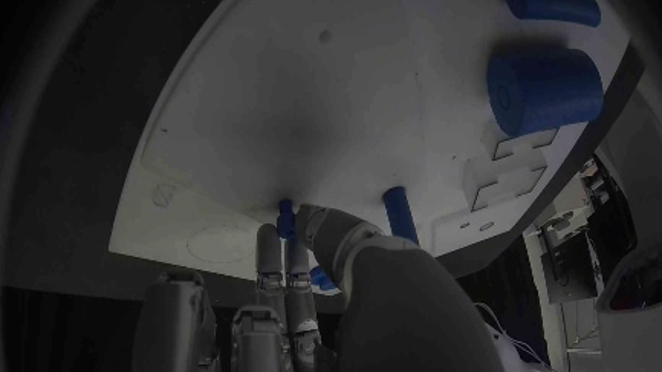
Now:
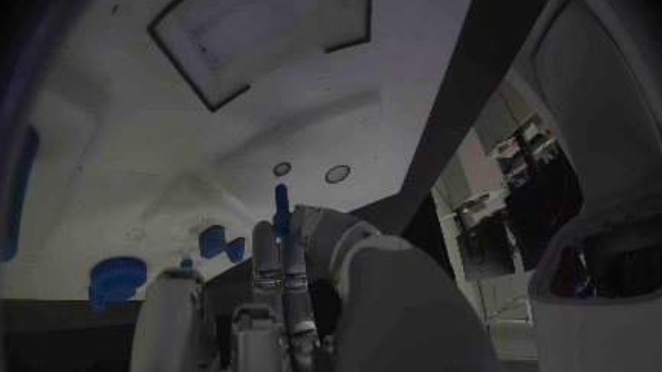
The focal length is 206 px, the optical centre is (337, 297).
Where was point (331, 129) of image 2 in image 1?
[494, 208]
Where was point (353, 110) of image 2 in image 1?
[506, 201]
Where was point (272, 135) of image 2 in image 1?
[469, 210]
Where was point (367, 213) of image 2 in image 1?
[484, 243]
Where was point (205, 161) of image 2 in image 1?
[434, 217]
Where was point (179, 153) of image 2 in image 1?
[427, 213]
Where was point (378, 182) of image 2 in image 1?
[500, 227]
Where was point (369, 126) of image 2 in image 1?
[510, 205]
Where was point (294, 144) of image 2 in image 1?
[476, 215]
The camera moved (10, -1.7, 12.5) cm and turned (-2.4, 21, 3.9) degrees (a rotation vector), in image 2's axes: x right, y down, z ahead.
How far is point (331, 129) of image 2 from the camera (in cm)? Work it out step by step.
Match in image 1: (494, 208)
Lens distortion: too large to triangulate
Depth by eye ~ 11.3 cm
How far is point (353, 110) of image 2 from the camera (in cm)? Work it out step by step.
Match in image 1: (506, 201)
Lens distortion: too large to triangulate
Depth by eye ~ 10.4 cm
